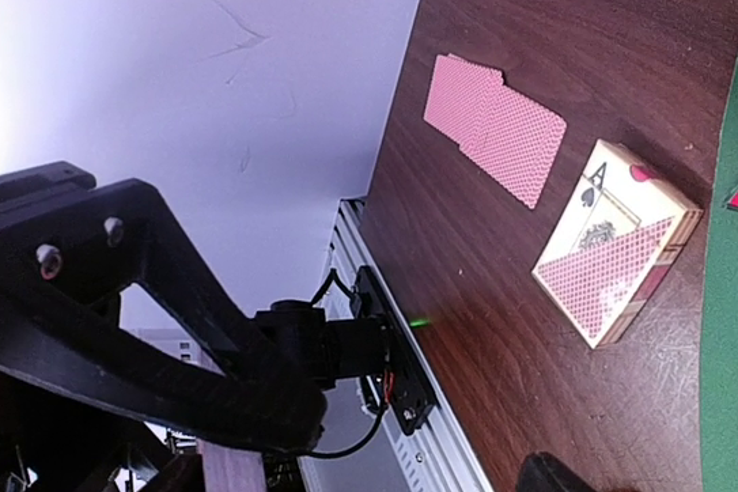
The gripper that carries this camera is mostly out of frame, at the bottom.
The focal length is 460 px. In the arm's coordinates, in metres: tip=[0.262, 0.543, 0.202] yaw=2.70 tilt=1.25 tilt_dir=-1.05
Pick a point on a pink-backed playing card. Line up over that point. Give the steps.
Pink-backed playing card: at (517, 143)
Where the gripper would land: (731, 374)
Offset right in the picture ≈ -0.136 m
Offset up in the picture ≈ 0.150 m
Picture right, in the arm's axes = (cos(yaw), sin(yaw)) = (cos(2.70), sin(2.70)) = (-0.904, 0.427)
Picture up, in the arm's axes = (-sin(yaw), cos(yaw)) = (-0.427, -0.904)
Move = offset right · picture right + offset up · picture up = -0.136 · (-0.904, 0.427) + 0.150 · (-0.427, -0.904) = (0.059, -0.194) m
New position = tip + move = (0.262, 0.543) + (0.059, -0.194) = (0.321, 0.349) m
Length of the move = √(0.059² + (-0.194)²) = 0.203 m
Lined up to begin with (within 0.02 m)? 0.203 ≥ 0.02, so no
